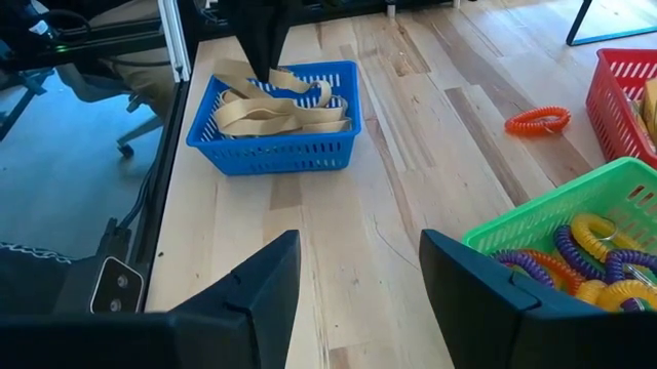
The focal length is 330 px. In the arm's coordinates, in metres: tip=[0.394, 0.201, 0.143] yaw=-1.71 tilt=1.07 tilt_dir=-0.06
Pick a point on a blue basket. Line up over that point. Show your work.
Blue basket: pixel (315, 152)
Spot straight below the gripper: (385, 355)
Offset right in the image: about -0.046 m
Offset up in the image: about 0.162 m
Image right, in the arm's axes = (cos(yaw), sin(yaw)) = (cos(-1.71), sin(-1.71)) = (-0.139, -0.990)
Image up, in the arm's axes = (-sin(yaw), cos(yaw)) = (0.990, -0.139)
Move = offset right * image right + offset up * image up = -0.046 * (-0.139, -0.990) + 0.162 * (0.990, -0.139) = (0.167, 0.023) m
Goal = tip + move = (0.394, 0.201) + (0.167, 0.023) = (0.561, 0.224) m
Distance to move = sqrt(0.167^2 + 0.023^2) = 0.169 m
Already lined up (within 0.02 m)? 0.169 >= 0.02, so no
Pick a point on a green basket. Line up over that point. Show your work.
Green basket: pixel (612, 193)
Spot straight below the gripper: (385, 355)
Offset right in the image: about 0.181 m
Offset up in the image: about 0.100 m
Image right, in the arm's axes = (cos(yaw), sin(yaw)) = (cos(-1.71), sin(-1.71)) = (-0.139, -0.990)
Image up, in the arm's axes = (-sin(yaw), cos(yaw)) = (0.990, -0.139)
Move = offset right * image right + offset up * image up = 0.181 * (-0.139, -0.990) + 0.100 * (0.990, -0.139) = (0.074, -0.193) m
Goal = tip + move = (0.394, 0.201) + (0.074, -0.193) = (0.468, 0.008) m
Distance to move = sqrt(0.074^2 + (-0.193)^2) = 0.207 m
Already lined up (within 0.02 m)? 0.207 >= 0.02, so no
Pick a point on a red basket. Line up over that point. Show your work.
Red basket: pixel (626, 66)
Spot straight below the gripper: (385, 355)
Offset right in the image: about 0.263 m
Offset up in the image: about 0.246 m
Image right, in the arm's axes = (cos(yaw), sin(yaw)) = (cos(-1.71), sin(-1.71)) = (-0.139, -0.990)
Image up, in the arm's axes = (-sin(yaw), cos(yaw)) = (0.990, -0.139)
Move = offset right * image right + offset up * image up = 0.263 * (-0.139, -0.990) + 0.246 * (0.990, -0.139) = (0.207, -0.295) m
Goal = tip + move = (0.394, 0.201) + (0.207, -0.295) = (0.601, -0.094) m
Distance to move = sqrt(0.207^2 + (-0.295)^2) = 0.360 m
Already lined up (within 0.02 m)? 0.360 >= 0.02, so no
